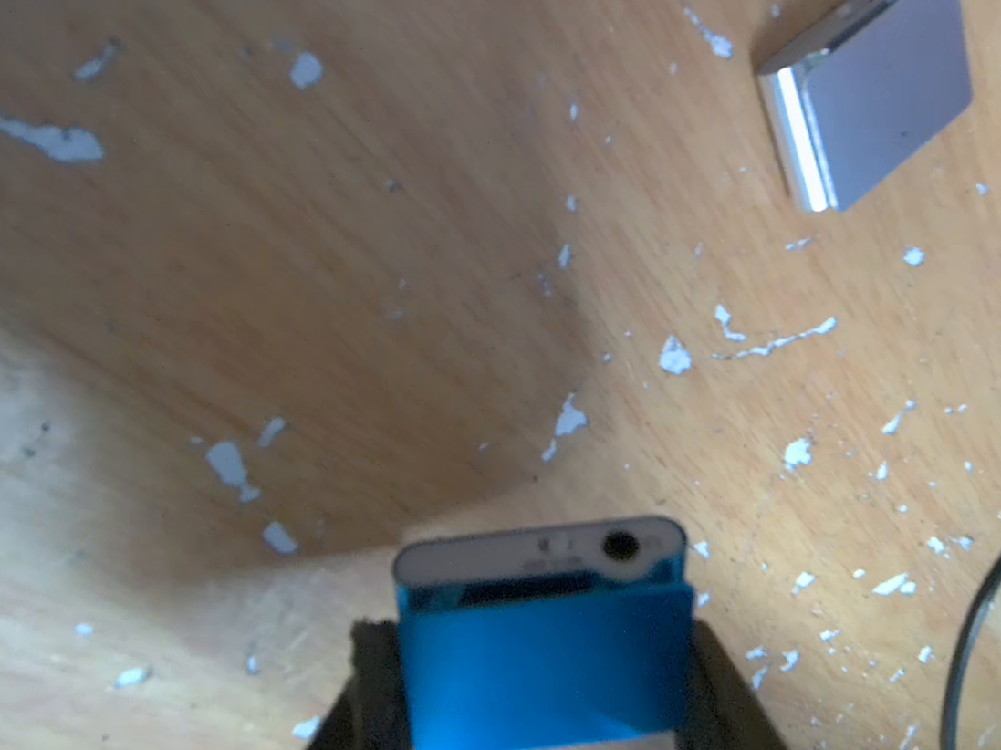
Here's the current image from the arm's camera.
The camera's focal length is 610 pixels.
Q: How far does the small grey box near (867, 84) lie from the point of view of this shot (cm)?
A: Roughly 11.2cm from the viewpoint.
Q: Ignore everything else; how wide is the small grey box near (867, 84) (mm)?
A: That'd be about 42mm.
